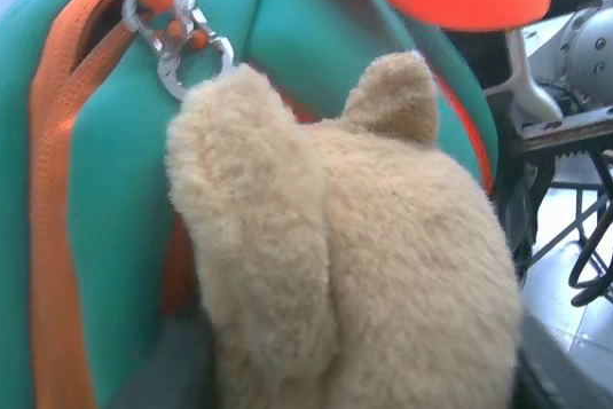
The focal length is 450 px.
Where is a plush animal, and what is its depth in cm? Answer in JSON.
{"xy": [354, 315], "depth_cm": 6.6}
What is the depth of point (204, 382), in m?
0.068
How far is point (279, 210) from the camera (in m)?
0.065
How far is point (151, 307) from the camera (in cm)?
8.6
